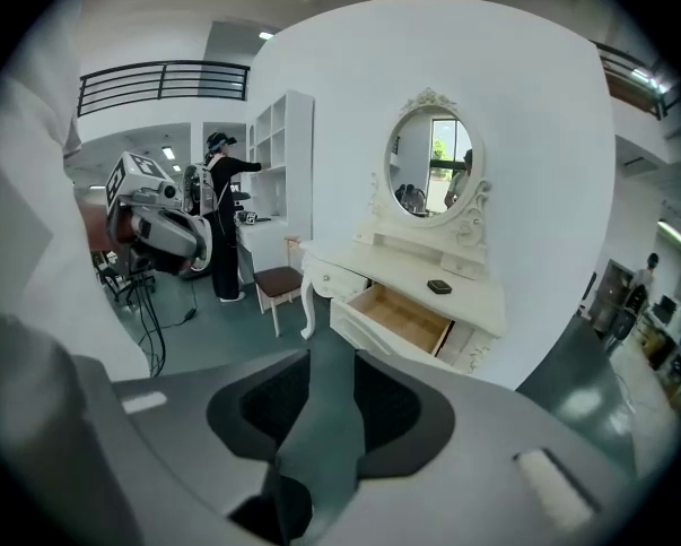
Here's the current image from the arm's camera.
The spot at <271, 213> vs the spot at <387, 337>: is the first one nearer the camera? No
The spot at <364, 232> vs the spot at <490, 309>: is the first one nearer the camera? No
The spot at <364, 174> vs the spot at <272, 225>: is the first one nearer the camera? Yes
Could you estimate how far the spot at <426, 406> is from the camera? 5.2 centimeters
Could you work out the distance between the spot at <364, 232> and the spot at <364, 174>? 40.1 centimeters
